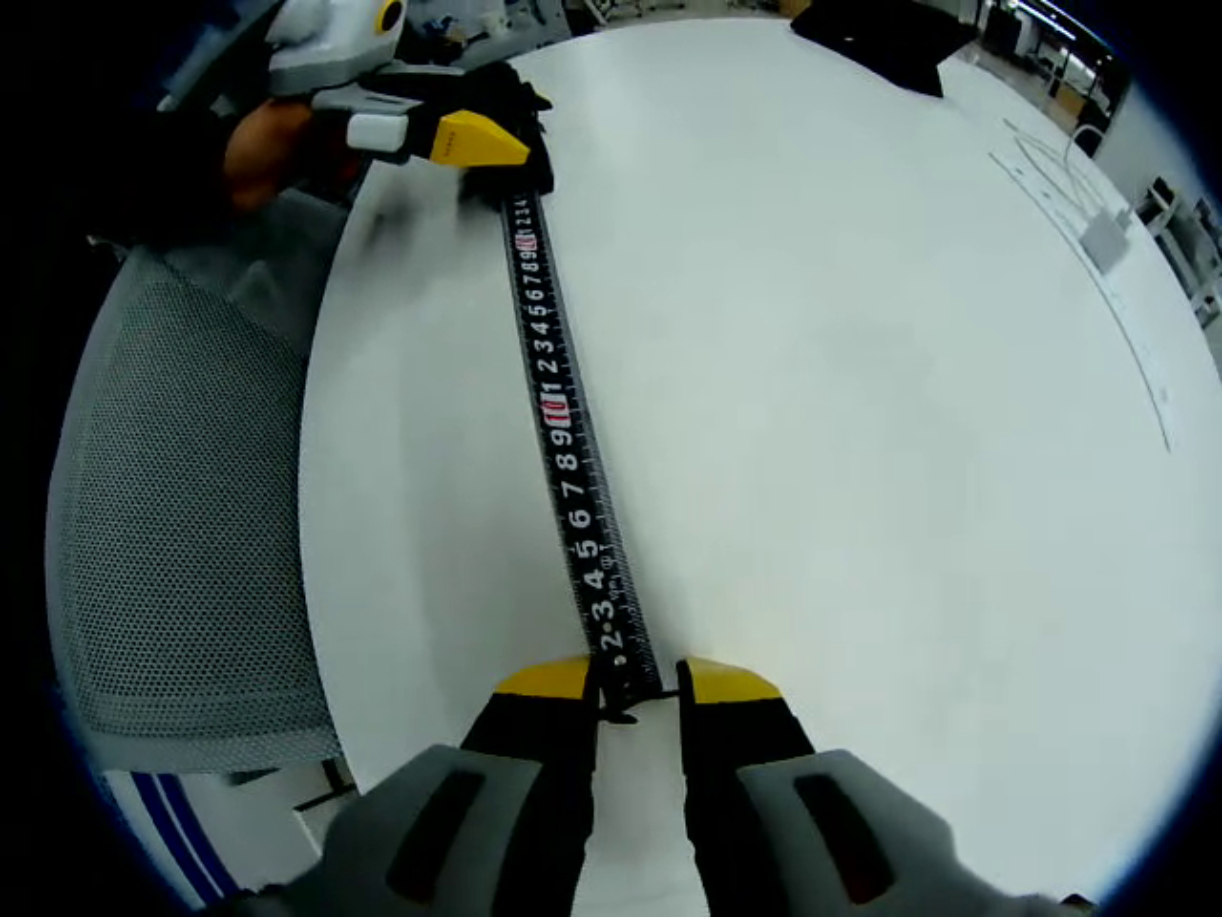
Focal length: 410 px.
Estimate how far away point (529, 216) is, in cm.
17.1
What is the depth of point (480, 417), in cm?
16.0
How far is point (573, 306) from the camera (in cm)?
16.6
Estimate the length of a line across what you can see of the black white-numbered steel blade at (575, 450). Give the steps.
Actual span ≈ 1.8 cm
Edge pixels: (545, 458), (597, 445)
Span in the image = √((597 − 545)² + (458 − 445)²) = 54 px
